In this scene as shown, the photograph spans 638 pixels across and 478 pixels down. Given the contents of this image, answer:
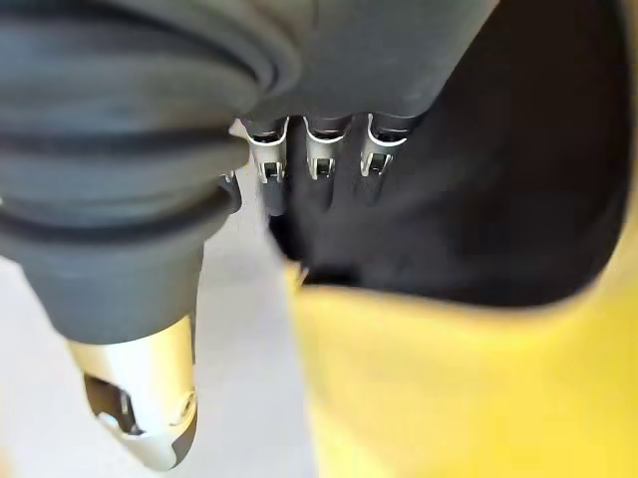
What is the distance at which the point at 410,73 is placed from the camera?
0.078 m

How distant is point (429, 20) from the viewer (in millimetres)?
63

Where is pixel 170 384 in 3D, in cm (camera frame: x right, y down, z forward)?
(-3.6, 3.6, 8.6)

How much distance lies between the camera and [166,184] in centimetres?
5.4

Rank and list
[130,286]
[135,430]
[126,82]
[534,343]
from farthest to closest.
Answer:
[534,343], [135,430], [130,286], [126,82]

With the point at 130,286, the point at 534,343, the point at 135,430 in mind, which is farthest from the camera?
the point at 534,343

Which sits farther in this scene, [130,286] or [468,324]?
[468,324]

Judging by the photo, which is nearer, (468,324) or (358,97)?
(358,97)

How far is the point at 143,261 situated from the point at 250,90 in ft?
0.127

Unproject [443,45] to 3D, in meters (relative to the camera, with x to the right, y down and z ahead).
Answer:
(0.031, -0.046, 0.069)

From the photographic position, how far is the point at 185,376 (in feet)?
0.295

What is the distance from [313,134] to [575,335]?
204 millimetres

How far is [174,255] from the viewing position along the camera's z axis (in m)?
0.064

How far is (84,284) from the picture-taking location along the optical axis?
2.36 inches

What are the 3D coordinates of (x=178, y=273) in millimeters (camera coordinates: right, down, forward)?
(-27, 4, 68)

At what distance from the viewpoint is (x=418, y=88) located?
0.276ft

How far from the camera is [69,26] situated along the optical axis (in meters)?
0.038

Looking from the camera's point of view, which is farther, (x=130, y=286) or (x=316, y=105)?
(x=316, y=105)

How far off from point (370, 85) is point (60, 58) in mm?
67

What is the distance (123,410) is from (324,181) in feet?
0.412

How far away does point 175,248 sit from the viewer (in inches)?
2.48

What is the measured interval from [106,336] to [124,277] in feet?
0.060

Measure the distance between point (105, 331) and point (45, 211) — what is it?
2.9 centimetres
